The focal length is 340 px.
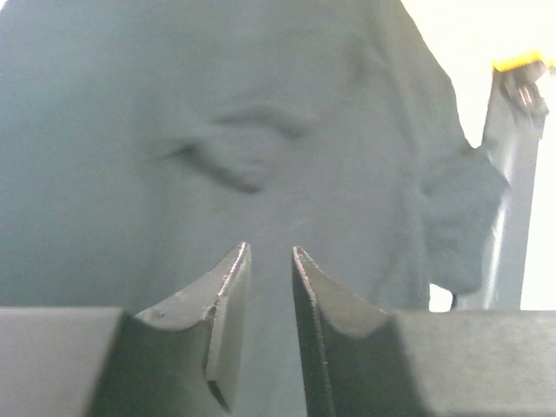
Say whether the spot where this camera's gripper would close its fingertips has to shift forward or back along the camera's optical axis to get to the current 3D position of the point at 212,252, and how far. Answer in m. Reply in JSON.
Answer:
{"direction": "forward", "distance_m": 0.070}

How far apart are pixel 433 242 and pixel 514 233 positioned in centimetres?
15.6

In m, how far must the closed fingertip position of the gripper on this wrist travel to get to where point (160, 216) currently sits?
0.088

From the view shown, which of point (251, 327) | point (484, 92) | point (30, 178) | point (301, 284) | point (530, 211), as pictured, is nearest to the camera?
point (301, 284)

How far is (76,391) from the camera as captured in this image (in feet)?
0.096

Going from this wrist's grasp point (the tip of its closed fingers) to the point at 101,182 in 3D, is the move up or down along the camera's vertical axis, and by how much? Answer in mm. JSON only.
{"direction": "up", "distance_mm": 35}

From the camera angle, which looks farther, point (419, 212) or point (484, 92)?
point (484, 92)

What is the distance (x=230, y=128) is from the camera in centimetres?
23.1

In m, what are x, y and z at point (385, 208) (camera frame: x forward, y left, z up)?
(0.300, -0.101, 0.003)

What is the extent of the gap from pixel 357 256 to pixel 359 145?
3.69 inches

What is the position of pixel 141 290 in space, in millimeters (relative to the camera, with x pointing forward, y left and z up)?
(197, 76, -46)

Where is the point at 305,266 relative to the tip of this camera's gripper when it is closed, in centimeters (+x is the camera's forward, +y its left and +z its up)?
(-3.4, -1.3, 0.0)

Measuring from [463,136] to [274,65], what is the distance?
0.777 ft

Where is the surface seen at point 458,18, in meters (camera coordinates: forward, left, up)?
(0.375, -0.208, 0.215)

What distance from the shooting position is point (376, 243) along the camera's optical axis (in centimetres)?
29.2

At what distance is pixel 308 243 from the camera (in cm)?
25.7

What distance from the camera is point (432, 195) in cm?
33.4

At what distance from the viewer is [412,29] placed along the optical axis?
0.334 meters

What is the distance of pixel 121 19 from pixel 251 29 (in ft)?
0.290

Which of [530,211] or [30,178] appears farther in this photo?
[530,211]

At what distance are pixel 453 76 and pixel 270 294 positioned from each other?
30.9 centimetres

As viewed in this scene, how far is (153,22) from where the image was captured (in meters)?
0.210

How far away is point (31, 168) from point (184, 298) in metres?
0.142

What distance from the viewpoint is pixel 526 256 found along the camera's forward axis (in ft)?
1.368

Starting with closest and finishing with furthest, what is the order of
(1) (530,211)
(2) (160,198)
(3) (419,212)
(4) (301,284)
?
1. (4) (301,284)
2. (2) (160,198)
3. (3) (419,212)
4. (1) (530,211)

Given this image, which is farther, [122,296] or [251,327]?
[251,327]

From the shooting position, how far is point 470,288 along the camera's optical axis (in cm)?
35.5
